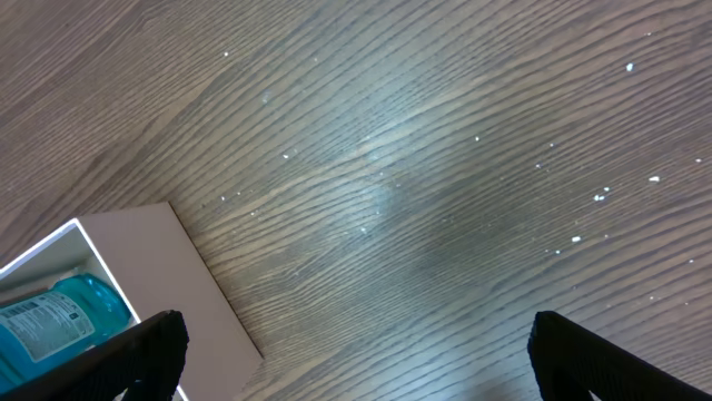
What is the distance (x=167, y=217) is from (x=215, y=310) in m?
0.100

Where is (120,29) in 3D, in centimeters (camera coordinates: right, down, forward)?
(-22.7, -16.6, 35.0)

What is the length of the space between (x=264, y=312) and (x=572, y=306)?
0.919ft

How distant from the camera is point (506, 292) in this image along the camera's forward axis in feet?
1.029

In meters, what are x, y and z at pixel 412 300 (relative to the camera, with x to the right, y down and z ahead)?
(0.054, 0.092, 0.329)

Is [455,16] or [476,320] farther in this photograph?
[476,320]

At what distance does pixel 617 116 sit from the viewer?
0.284m

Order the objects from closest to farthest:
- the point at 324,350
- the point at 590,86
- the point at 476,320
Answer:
the point at 590,86
the point at 476,320
the point at 324,350

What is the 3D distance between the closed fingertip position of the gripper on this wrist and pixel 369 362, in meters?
0.276

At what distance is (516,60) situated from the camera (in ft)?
0.959

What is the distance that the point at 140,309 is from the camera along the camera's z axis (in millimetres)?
271

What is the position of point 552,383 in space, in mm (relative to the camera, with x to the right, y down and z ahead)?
(47, 43, 84)

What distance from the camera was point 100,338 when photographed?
1.143ft

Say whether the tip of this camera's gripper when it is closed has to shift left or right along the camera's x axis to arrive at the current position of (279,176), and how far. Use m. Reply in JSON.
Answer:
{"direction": "left", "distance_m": 0.068}

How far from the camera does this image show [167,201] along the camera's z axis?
14.22 inches

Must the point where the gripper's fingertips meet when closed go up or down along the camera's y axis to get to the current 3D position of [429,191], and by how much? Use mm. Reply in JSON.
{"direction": "up", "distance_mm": 42}

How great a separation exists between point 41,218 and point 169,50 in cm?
23.7

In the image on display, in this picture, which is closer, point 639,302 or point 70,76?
point 639,302

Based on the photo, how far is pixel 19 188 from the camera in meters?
0.391

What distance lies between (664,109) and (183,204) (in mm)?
426

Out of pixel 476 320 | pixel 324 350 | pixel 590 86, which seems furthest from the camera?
pixel 324 350

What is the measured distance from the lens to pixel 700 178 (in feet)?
0.914

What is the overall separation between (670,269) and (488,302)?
5.67 inches

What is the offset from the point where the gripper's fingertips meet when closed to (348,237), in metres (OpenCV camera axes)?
(-0.004, 0.001, 0.238)

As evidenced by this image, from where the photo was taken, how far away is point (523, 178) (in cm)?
30.1

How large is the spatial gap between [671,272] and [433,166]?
20.9 centimetres

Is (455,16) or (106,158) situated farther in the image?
(106,158)
